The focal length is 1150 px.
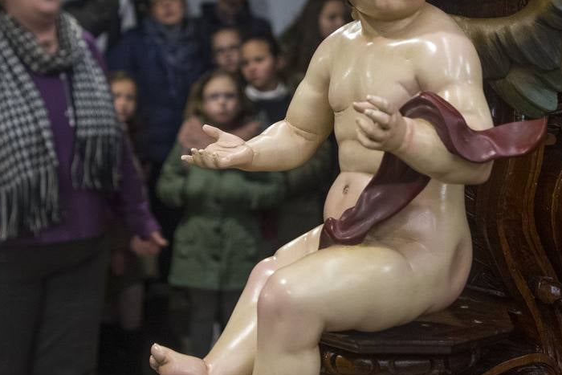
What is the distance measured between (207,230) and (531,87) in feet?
8.33

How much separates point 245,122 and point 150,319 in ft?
3.98

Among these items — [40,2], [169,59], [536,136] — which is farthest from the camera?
[169,59]

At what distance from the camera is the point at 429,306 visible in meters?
1.39

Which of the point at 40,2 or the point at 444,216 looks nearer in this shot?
the point at 444,216

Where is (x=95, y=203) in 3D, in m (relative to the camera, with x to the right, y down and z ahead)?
(-0.48, 0.04, 2.98)

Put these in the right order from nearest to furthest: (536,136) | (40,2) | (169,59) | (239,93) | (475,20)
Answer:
(536,136) < (475,20) < (40,2) < (239,93) < (169,59)

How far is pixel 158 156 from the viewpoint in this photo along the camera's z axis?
4940 millimetres

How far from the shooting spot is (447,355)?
138 centimetres

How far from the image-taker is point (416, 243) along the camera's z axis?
1.38m

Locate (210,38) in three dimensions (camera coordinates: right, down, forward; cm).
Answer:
(-33, -70, 542)

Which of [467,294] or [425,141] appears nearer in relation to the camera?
[425,141]

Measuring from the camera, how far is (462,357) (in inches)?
55.5

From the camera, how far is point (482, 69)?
1.49 metres

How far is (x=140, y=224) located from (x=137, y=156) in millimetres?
1160

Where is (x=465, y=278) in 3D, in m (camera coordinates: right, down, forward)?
(0.23, 0.11, 1.43)

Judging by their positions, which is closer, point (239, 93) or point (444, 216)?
point (444, 216)

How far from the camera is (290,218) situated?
4034 mm

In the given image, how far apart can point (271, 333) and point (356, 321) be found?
0.32ft

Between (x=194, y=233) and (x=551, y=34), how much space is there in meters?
2.61

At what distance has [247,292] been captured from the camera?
1.47 metres

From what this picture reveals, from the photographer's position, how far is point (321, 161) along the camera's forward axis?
13.0 ft

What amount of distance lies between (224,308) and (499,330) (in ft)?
8.58
